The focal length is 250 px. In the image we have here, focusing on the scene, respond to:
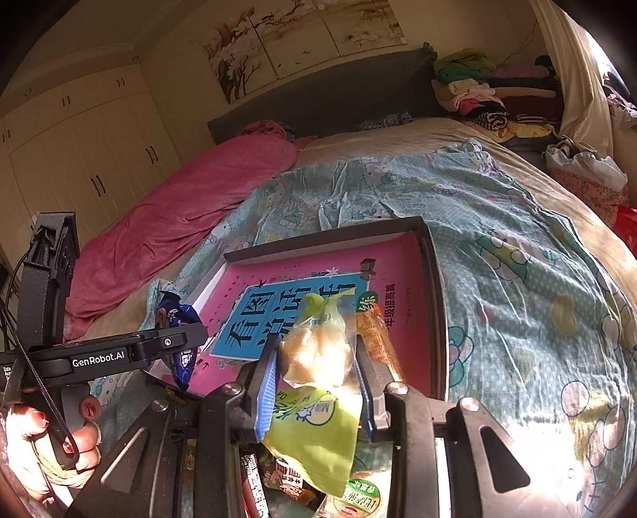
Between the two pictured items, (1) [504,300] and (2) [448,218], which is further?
(2) [448,218]

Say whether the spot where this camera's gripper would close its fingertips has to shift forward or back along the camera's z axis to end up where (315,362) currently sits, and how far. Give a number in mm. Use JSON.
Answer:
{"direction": "back", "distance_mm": 30}

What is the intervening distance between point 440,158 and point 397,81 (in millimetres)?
1478

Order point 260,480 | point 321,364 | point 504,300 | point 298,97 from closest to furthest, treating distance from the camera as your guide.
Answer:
point 321,364
point 260,480
point 504,300
point 298,97

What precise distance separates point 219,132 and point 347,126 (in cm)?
131.3

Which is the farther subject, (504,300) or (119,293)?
(119,293)

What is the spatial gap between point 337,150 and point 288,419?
1097 millimetres

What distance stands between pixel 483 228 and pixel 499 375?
7.65 inches

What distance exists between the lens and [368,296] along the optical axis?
0.753 feet

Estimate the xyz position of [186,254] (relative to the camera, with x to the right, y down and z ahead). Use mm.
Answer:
(-365, -68, 616)

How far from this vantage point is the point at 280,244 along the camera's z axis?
0.335m

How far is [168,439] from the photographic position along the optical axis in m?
0.053

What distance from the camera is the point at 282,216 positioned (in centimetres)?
48.9

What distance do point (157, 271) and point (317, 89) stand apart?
6.078ft

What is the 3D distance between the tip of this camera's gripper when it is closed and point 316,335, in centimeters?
2.3

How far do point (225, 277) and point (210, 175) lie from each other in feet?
1.845

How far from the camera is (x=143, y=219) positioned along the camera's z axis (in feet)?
1.963

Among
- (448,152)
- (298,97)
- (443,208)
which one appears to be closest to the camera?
(443,208)

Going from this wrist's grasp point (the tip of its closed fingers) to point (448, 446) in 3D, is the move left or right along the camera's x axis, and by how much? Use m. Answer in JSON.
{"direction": "right", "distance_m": 0.045}

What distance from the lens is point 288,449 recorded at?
0.079 m

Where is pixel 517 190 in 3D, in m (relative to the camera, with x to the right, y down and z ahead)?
(0.327, -0.143, 0.276)

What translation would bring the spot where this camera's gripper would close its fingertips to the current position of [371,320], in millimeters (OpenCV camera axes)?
(38, -7, 40)

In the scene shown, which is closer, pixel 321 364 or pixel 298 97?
pixel 321 364

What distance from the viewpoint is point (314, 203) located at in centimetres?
49.7

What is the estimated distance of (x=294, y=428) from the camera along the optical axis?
81 millimetres

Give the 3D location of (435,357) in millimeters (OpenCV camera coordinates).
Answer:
(77, 50, 138)

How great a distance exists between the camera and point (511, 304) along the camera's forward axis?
0.508 ft
